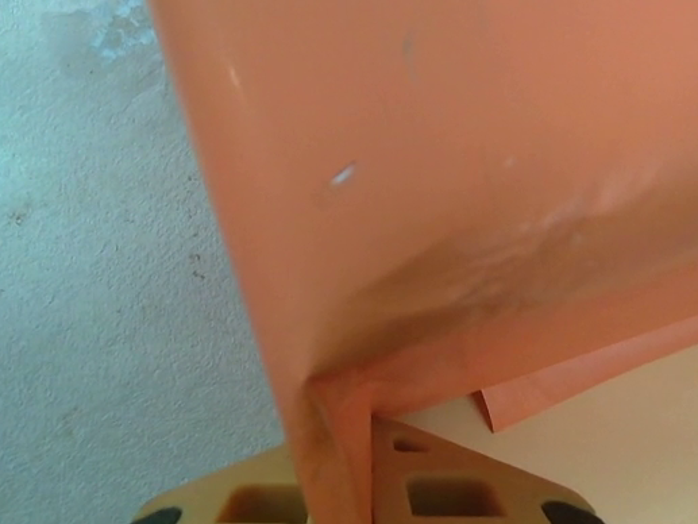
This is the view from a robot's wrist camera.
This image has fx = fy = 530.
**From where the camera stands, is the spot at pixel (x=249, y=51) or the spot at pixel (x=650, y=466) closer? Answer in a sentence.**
Measured from the camera, the closer of the spot at pixel (x=249, y=51) and the spot at pixel (x=650, y=466) is the spot at pixel (x=650, y=466).

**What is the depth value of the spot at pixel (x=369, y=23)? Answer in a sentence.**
Along the camera's viewing axis, the spot at pixel (x=369, y=23) is 12.7 cm out.

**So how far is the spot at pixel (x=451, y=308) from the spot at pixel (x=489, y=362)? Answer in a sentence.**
The spot at pixel (x=489, y=362) lies at a distance from the spot at pixel (x=451, y=308) of about 1.3 cm.

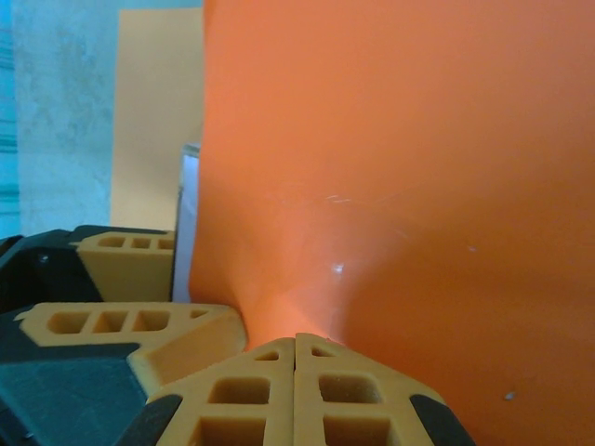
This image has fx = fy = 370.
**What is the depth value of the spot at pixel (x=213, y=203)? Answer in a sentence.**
Along the camera's viewing axis, the spot at pixel (x=213, y=203) is 12.3 cm out.

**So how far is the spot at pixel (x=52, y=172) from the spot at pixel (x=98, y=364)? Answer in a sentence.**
The spot at pixel (x=98, y=364) lies at a distance from the spot at pixel (x=52, y=172) of about 41.7 cm.

